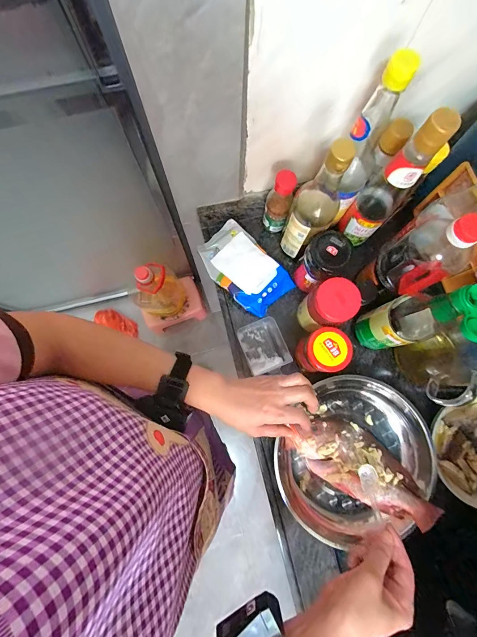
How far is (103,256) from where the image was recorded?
1.014 metres

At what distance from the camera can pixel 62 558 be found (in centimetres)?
14.3

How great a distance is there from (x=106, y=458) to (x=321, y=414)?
14.78 inches

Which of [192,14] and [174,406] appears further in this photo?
[174,406]

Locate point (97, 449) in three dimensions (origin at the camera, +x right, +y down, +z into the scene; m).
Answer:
(-0.111, 0.103, 0.232)

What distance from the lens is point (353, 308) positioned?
1.421 feet

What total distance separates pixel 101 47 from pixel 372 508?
2.659 ft

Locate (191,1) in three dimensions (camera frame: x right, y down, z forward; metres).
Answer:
(-0.039, -0.264, 0.246)

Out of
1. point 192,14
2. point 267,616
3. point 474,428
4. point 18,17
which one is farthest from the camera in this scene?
point 474,428

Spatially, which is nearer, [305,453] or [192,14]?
[192,14]

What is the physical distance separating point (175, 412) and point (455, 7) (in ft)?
1.806

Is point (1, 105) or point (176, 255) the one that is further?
point (176, 255)

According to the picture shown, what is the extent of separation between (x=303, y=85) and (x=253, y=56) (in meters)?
0.079

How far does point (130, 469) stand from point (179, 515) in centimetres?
9.5

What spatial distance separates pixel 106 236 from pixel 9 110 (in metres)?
0.502

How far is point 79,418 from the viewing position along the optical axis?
0.783ft

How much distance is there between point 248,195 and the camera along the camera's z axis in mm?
533

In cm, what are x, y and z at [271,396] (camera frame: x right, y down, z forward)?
(4.2, 9.9, 37.6)

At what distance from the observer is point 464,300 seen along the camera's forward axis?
310 mm

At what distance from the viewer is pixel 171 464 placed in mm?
299

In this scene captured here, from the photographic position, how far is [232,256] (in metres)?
0.541

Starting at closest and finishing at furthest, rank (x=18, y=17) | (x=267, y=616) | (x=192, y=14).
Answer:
1. (x=192, y=14)
2. (x=267, y=616)
3. (x=18, y=17)

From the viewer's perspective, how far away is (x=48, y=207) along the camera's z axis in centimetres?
76.7
